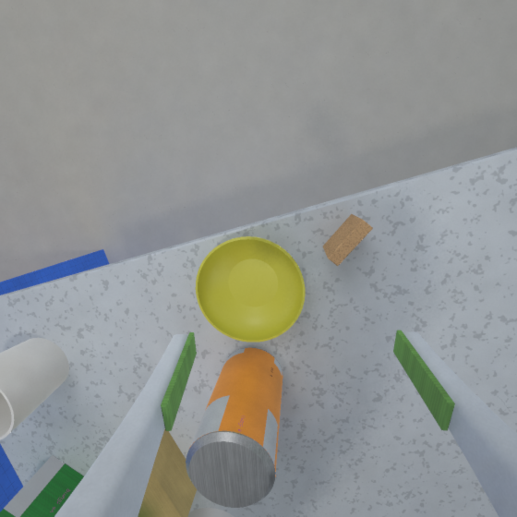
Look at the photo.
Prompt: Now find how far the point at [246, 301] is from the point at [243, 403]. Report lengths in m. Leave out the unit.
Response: 0.10

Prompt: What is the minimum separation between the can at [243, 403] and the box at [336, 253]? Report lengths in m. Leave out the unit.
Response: 0.12

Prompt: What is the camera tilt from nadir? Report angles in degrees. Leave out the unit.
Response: 15

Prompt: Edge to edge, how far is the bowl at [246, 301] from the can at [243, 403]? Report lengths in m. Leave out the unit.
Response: 0.02

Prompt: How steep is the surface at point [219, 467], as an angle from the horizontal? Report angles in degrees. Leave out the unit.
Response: 0

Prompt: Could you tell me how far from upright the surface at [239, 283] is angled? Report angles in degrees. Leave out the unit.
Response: 90

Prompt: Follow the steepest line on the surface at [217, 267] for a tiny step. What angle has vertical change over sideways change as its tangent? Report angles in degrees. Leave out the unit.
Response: 33

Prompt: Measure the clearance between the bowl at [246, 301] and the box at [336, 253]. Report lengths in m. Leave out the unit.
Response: 0.03

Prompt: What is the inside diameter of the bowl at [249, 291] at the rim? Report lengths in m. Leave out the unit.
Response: 0.10

